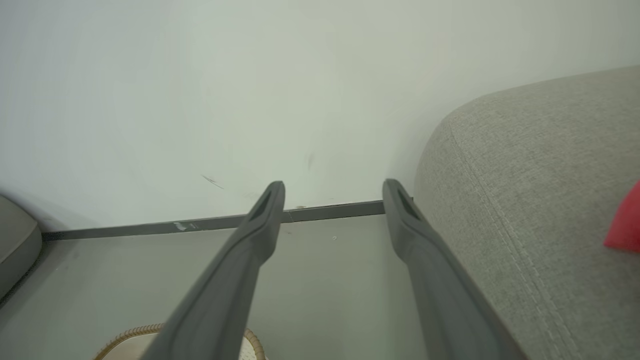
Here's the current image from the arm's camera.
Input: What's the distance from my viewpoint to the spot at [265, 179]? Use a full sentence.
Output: The distance between the lens and the spot at [265, 179] is 45.9 centimetres.
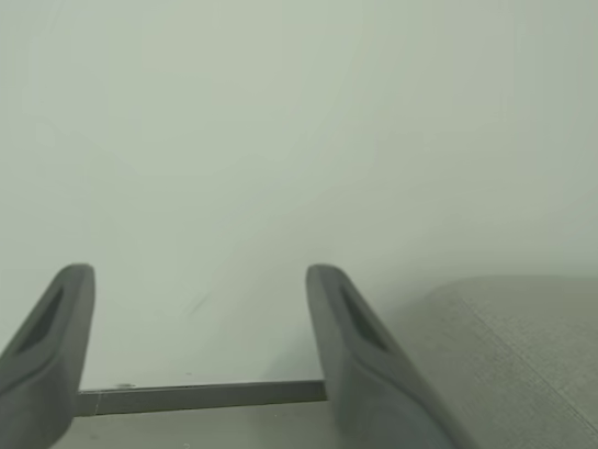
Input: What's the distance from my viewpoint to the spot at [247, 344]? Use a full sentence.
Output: The distance between the lens and the spot at [247, 344] is 71.6 centimetres.
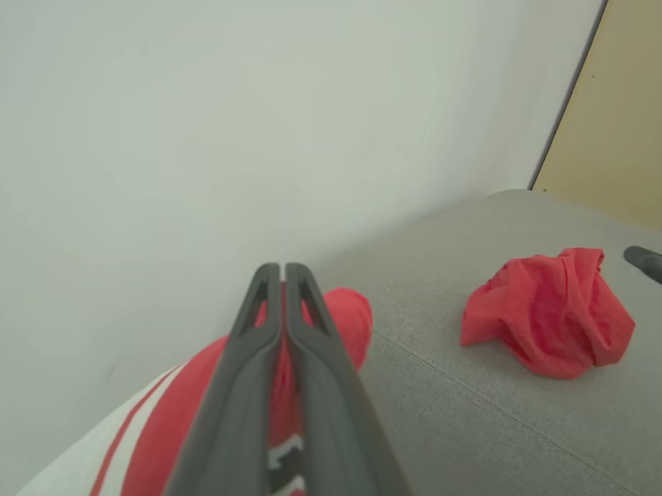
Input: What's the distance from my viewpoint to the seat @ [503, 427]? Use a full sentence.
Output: The distance between the lens and the seat @ [503, 427] is 39.7 centimetres.
